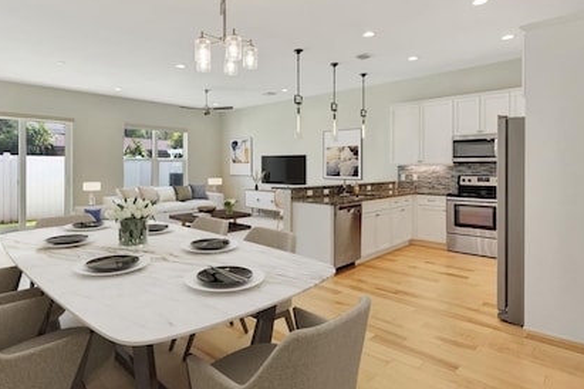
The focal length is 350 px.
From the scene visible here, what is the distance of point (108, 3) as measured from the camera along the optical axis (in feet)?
9.96

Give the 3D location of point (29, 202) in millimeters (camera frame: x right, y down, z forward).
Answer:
(-5185, 143, 6472)

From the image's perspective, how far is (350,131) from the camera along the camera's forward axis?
7350 mm

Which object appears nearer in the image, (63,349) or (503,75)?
(63,349)

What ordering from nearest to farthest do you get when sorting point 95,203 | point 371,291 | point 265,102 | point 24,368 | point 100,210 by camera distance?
point 24,368 < point 371,291 < point 100,210 < point 95,203 < point 265,102

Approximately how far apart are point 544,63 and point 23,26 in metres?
4.96

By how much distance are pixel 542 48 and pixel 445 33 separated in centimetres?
158

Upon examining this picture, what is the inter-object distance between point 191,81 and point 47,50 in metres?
2.36

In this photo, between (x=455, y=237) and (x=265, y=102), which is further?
(x=265, y=102)

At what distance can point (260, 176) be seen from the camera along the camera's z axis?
8.94 m

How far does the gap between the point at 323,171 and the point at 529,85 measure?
512 centimetres

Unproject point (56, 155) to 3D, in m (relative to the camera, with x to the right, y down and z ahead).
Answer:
(-4.90, -0.82, 6.80)

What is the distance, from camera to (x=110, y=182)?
7.58 m

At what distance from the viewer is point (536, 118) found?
288 cm

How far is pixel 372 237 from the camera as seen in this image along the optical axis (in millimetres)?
5084

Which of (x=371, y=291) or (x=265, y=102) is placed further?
(x=265, y=102)

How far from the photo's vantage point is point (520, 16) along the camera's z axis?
12.2 ft

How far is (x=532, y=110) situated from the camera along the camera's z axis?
2891mm

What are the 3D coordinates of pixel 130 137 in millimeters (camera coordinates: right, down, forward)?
(-3883, -1385, 7961)

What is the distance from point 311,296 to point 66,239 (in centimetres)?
228

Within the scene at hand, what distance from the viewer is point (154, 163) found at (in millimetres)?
8508

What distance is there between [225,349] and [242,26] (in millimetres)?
3166

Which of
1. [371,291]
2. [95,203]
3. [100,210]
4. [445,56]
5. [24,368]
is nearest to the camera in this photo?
[24,368]
